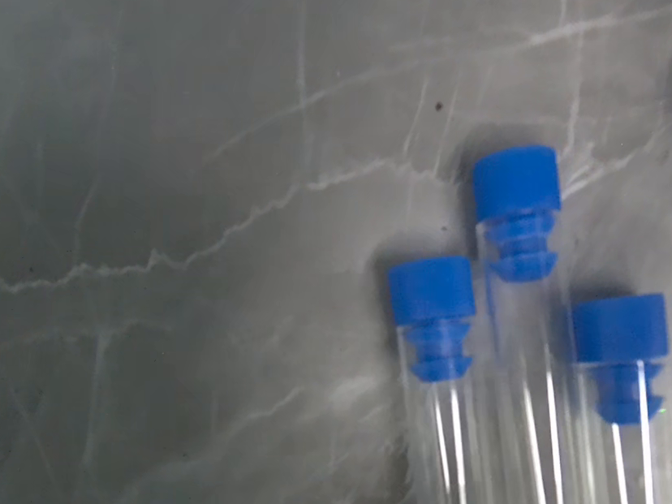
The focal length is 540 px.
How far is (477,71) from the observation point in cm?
10.9

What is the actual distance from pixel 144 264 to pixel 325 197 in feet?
0.144

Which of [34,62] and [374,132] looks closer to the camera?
[374,132]

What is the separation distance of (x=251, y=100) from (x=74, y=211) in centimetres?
4.8

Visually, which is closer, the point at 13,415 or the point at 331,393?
the point at 331,393

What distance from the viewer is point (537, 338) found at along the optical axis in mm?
98

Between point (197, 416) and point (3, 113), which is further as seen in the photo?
point (3, 113)

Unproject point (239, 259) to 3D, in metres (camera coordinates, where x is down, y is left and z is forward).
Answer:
(0.002, 0.019, 0.124)

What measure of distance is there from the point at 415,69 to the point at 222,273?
0.057 meters

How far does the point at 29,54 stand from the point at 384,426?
0.374ft

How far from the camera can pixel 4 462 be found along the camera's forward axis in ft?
0.460

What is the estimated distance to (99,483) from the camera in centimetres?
13.0

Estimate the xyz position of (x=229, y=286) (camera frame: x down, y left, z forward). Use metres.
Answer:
(0.008, 0.022, 0.124)

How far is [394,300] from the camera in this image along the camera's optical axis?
0.337 ft

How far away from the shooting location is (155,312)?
130 millimetres

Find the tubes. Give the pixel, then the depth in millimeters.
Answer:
[532,464], 96 millimeters

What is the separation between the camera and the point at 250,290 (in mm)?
122

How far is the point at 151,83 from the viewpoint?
0.447ft
